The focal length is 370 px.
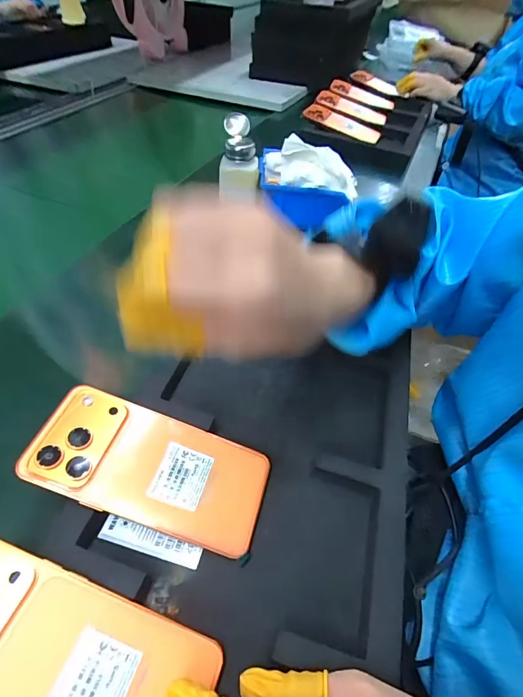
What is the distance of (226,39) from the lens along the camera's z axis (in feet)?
3.474

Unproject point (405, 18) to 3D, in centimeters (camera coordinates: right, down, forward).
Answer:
(41.3, -94.6, 105.0)

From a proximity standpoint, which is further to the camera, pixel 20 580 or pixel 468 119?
pixel 468 119

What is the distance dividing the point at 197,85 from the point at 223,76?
0.254 ft

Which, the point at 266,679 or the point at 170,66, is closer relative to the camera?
the point at 266,679

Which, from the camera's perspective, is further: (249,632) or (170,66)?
(170,66)

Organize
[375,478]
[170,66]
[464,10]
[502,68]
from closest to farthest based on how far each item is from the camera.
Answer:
1. [375,478]
2. [502,68]
3. [170,66]
4. [464,10]

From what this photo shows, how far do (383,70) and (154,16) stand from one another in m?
0.691

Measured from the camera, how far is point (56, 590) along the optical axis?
8.19 inches

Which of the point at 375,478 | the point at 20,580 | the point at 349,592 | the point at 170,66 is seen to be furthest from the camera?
the point at 170,66

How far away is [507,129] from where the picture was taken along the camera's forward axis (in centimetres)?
78.1

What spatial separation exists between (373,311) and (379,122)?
2.363 feet

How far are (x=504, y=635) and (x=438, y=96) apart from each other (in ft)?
3.264

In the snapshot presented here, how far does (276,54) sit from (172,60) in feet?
1.131

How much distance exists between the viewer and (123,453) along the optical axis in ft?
0.863

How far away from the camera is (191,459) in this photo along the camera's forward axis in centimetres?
27.3

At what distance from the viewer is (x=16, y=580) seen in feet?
0.675

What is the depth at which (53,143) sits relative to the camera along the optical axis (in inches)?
46.77

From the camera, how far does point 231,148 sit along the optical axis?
464 mm

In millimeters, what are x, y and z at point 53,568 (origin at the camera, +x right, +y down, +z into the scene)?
(-122, 129, 215)

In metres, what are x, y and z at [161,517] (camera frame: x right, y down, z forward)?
(-0.067, 0.114, 0.248)

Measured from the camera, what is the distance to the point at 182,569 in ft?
0.803

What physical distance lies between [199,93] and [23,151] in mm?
749
